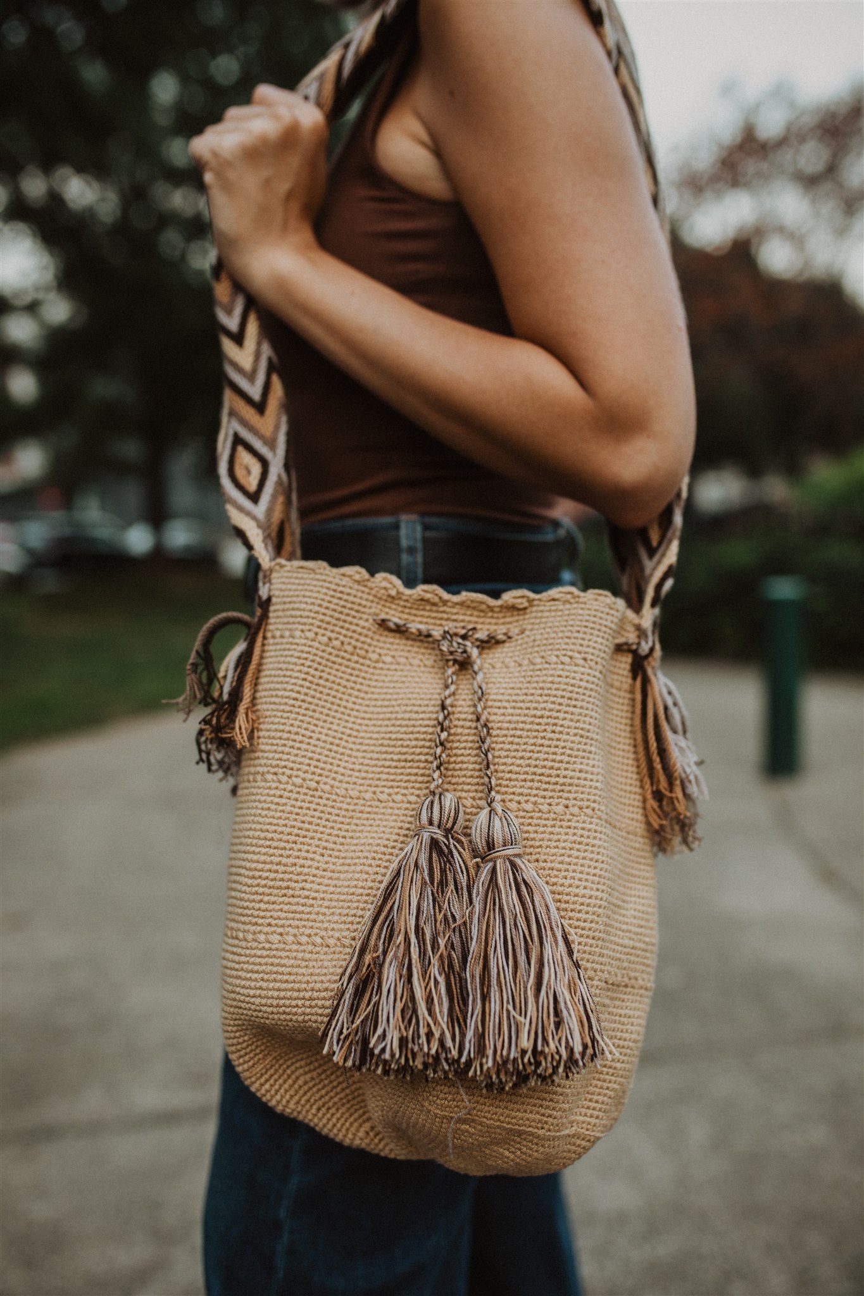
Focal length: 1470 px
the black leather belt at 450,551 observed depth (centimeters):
78.6
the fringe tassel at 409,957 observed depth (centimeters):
66.4
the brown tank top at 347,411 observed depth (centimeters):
80.6
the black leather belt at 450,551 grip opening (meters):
0.035
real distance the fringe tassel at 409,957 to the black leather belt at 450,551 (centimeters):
22.8
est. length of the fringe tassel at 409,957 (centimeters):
13.2
